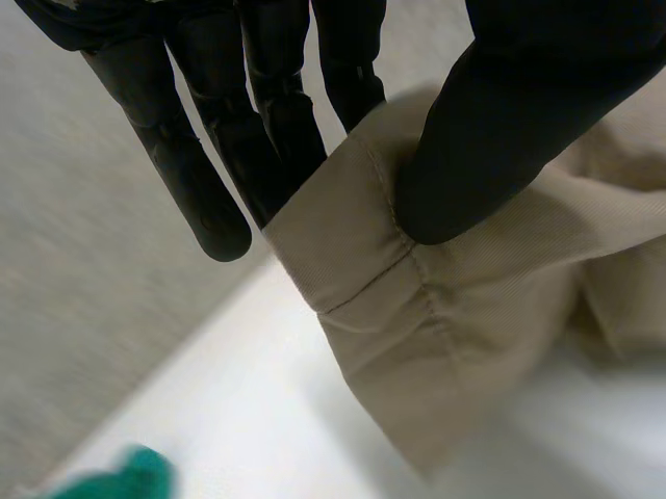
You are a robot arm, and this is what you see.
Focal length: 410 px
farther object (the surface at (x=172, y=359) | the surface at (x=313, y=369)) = The surface at (x=172, y=359).
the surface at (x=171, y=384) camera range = 50.2 centimetres.
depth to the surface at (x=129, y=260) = 55.8 centimetres.
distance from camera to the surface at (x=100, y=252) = 54.2 centimetres.
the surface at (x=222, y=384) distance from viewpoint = 40.2 centimetres.
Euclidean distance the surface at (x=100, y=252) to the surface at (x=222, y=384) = 27.8 centimetres.
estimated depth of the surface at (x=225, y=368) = 42.5 centimetres.
